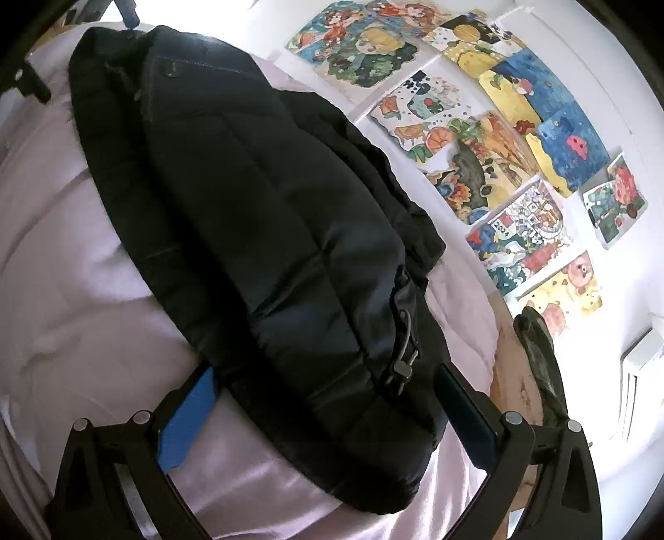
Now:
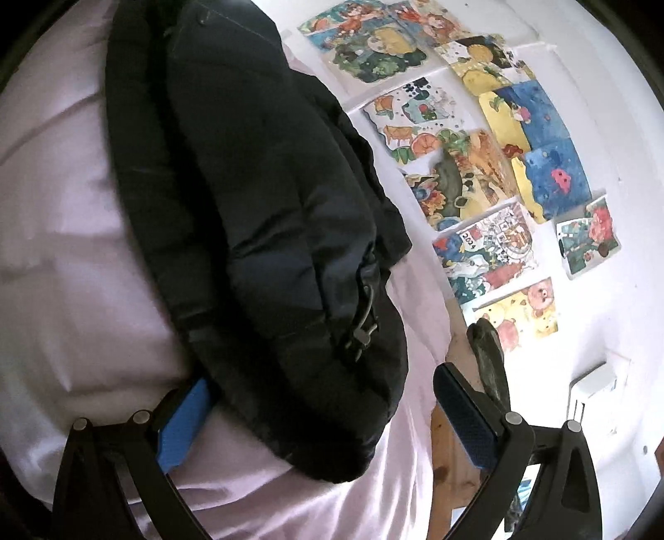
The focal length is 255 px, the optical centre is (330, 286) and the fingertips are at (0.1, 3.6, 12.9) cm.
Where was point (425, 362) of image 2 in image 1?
[473, 365]
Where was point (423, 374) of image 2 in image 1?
[472, 377]
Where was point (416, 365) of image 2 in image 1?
[465, 370]
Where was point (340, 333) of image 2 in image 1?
[381, 370]
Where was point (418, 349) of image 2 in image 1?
[465, 354]
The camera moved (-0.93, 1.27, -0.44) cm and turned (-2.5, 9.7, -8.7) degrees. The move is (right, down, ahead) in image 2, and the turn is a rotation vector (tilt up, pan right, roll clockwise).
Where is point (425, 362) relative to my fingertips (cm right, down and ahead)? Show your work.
Same point in image 1: (473, 365)
Lens distortion: too large to triangulate
Estimated depth ≈ 32.4 cm
Right of the camera ≈ 13.0 cm
Down from the camera ≈ 10.4 cm
From the fingertips = (right, down, depth) − fingertips = (13.0, 10.4, 32.4) − (0.1, 3.6, 12.9) = (12.9, 6.8, 19.5) cm
Is that point where the fingertips would close? no
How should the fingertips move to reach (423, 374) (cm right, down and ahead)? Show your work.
Same point in image 1: (472, 377)
Lens distortion: too large to triangulate
Estimated depth ≈ 30.3 cm
Right of the camera ≈ 12.0 cm
Down from the camera ≈ 11.3 cm
From the fingertips = (right, down, depth) − fingertips = (12.0, 11.3, 30.3) − (0.1, 3.6, 12.9) = (11.9, 7.7, 17.4) cm
Is that point where the fingertips would close? no
